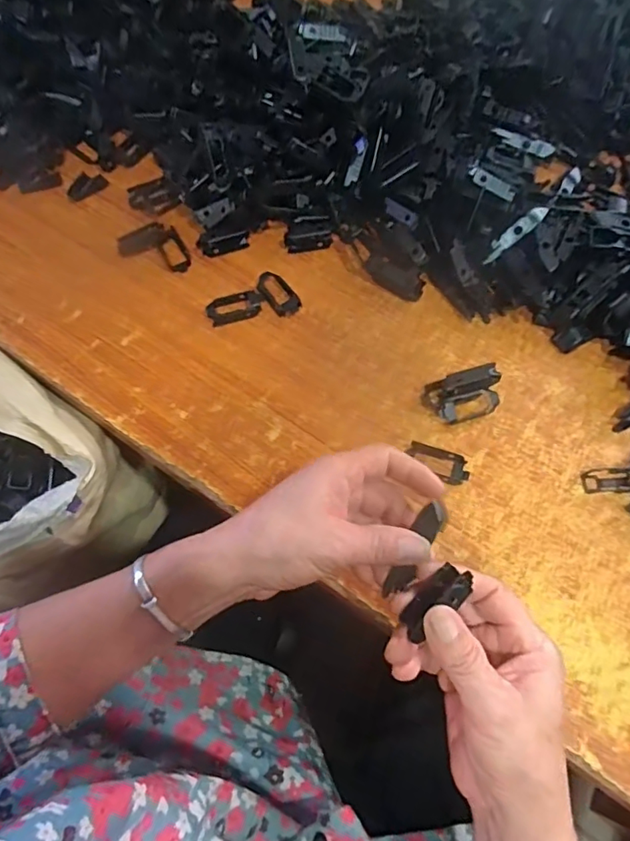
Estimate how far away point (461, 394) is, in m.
0.41
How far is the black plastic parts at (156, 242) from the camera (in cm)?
49.8
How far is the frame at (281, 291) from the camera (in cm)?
47.8
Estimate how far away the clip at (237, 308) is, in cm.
47.0
